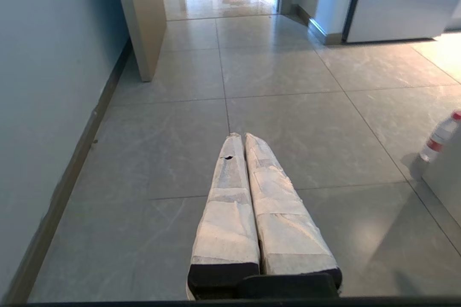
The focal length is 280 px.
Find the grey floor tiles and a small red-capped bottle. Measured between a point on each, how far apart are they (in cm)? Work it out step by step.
Grey floor tiles: pixel (308, 128), depth ≈ 121.6 cm
Small red-capped bottle: pixel (440, 136), depth ≈ 96.3 cm
Difference across the image ≈ 38.5 cm
Depth difference = 121.6 - 96.3 = 25.3 cm
Straight-line distance = sqrt(difference across the image^2 + depth difference^2) = sqrt(38.5^2 + 25.3^2) = 46.1 cm
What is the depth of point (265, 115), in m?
1.302
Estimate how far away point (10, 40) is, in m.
0.748
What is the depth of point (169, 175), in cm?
105.2
